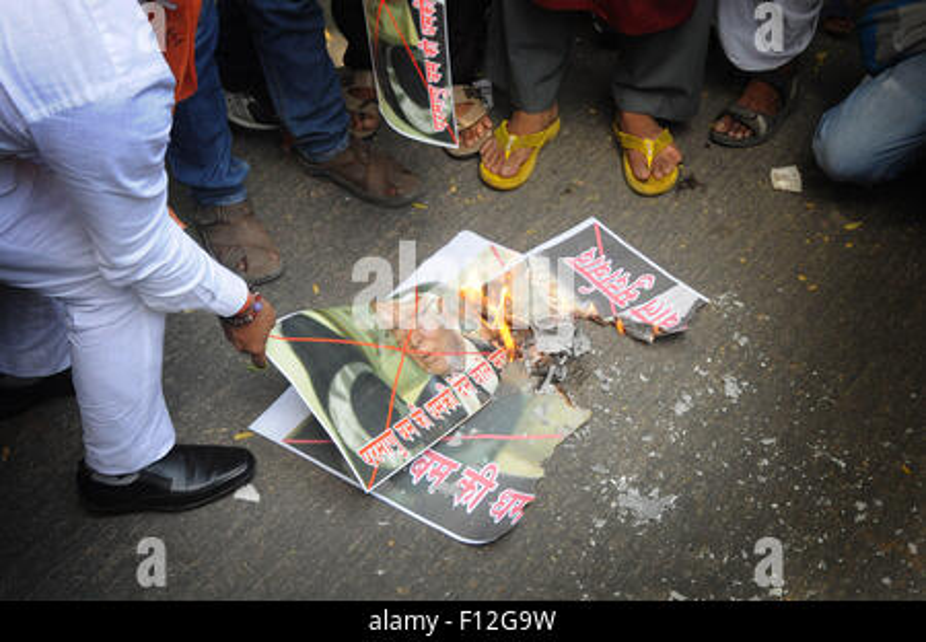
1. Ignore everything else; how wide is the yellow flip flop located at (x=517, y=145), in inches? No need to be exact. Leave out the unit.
4
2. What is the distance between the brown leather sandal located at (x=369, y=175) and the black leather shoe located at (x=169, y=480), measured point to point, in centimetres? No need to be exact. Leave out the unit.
69
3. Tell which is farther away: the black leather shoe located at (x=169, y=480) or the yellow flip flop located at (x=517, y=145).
yellow flip flop
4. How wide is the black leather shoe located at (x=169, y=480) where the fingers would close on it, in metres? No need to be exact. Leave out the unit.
0.09
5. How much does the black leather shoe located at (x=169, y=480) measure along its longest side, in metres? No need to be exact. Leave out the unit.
0.27
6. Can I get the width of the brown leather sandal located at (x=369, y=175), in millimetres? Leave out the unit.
97
